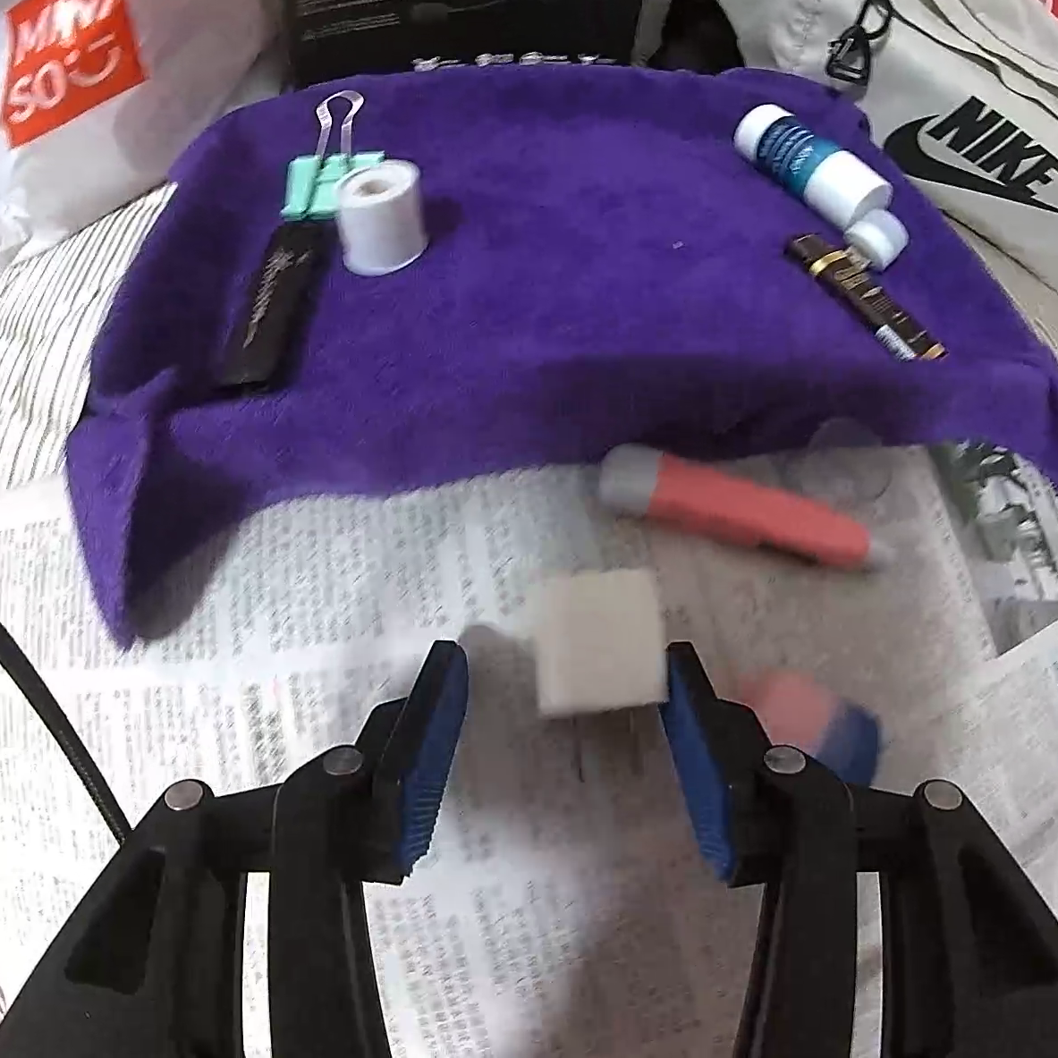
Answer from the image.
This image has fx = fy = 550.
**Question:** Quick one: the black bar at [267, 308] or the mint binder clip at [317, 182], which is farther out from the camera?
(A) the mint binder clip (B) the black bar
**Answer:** A

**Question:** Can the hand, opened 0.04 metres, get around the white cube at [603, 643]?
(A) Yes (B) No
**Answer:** A

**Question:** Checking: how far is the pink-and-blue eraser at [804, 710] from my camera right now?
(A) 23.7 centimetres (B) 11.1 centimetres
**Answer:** B

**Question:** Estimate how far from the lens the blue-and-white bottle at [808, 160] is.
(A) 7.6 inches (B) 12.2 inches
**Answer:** A

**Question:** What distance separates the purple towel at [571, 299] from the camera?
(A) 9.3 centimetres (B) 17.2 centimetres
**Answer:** B

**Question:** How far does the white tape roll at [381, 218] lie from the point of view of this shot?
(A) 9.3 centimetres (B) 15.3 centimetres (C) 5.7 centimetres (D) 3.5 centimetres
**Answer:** B

